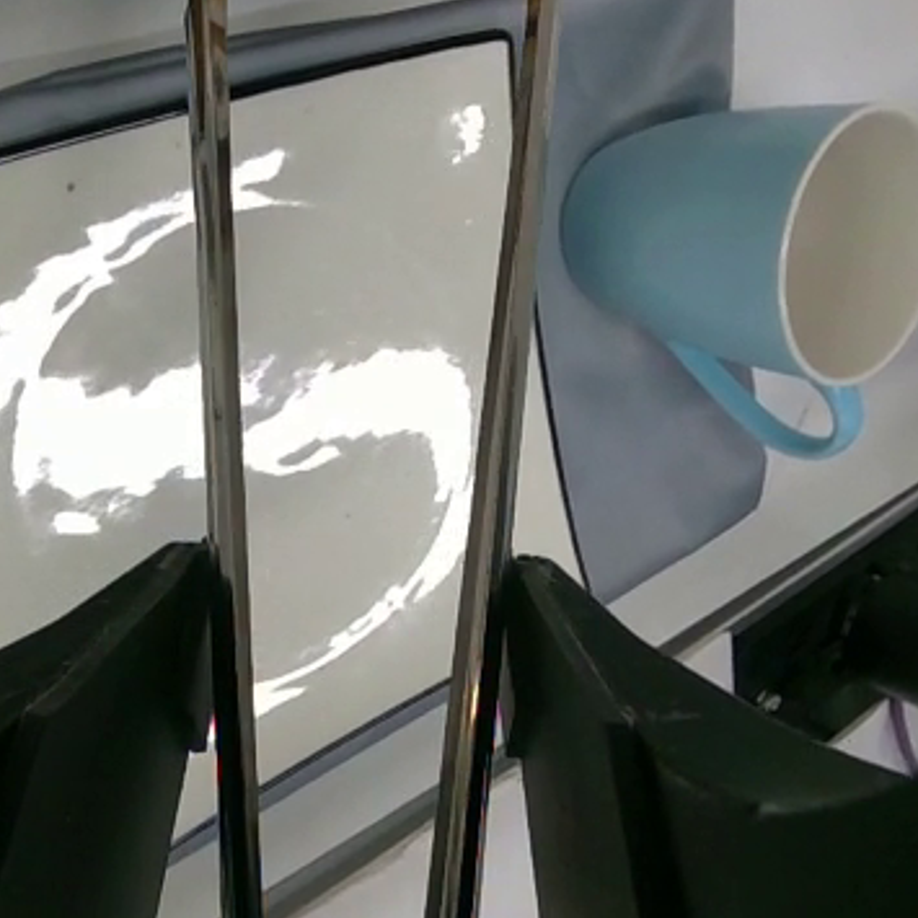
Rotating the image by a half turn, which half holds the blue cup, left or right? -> Left.
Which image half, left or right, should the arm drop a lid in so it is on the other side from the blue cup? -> Left.
